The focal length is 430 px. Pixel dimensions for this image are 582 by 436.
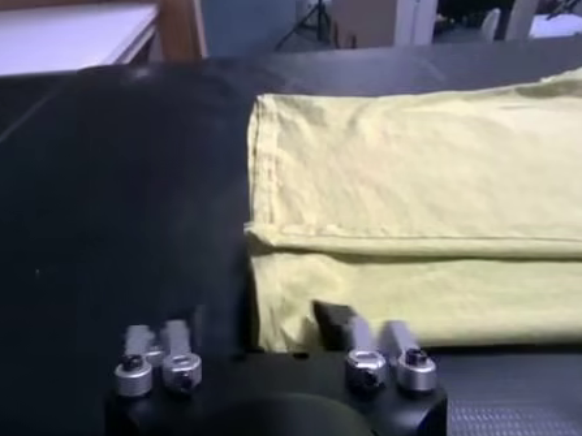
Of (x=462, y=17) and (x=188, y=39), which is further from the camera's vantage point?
(x=462, y=17)

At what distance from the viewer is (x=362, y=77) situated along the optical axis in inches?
21.80

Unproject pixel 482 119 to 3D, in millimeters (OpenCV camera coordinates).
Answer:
(182, -95, 431)

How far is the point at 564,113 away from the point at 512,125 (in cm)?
6.0

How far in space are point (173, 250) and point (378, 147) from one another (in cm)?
20.4

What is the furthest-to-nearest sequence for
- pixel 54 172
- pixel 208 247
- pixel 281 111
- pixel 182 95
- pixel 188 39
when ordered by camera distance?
pixel 188 39 → pixel 182 95 → pixel 281 111 → pixel 54 172 → pixel 208 247

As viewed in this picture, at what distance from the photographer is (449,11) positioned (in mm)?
3721

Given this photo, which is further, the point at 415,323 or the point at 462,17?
the point at 462,17

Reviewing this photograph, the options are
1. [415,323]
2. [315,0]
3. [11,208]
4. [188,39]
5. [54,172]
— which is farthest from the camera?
[315,0]

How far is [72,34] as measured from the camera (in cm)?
84.0

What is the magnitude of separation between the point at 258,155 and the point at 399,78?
259 mm

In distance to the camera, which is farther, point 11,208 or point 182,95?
point 182,95

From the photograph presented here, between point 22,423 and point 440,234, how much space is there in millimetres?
271

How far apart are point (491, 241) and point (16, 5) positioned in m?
1.51

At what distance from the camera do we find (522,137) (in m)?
0.40

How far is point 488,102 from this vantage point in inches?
18.20

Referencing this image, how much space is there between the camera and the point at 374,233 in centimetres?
30.1

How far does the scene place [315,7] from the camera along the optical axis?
11.814ft

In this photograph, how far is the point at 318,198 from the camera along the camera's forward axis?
0.33m

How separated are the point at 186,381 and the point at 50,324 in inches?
5.58

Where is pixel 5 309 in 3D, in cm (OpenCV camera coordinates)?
(-18.0, 5.8, 25.1)

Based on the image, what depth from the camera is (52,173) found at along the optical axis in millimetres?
383

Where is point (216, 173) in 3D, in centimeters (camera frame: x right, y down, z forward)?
(-6.7, -4.0, 37.9)
